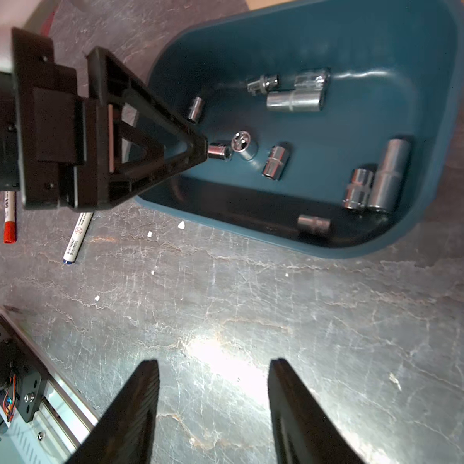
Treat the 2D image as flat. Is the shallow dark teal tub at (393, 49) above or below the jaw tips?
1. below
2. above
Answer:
2. above
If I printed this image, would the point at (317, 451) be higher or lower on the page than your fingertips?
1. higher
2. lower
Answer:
2. lower
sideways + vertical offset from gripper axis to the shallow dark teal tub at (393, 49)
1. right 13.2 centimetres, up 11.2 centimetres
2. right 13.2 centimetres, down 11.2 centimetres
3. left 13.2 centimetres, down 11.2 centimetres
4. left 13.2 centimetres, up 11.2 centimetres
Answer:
1. right 13.2 centimetres, up 11.2 centimetres
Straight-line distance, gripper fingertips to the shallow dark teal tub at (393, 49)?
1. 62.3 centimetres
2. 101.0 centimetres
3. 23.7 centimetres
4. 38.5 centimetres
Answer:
3. 23.7 centimetres
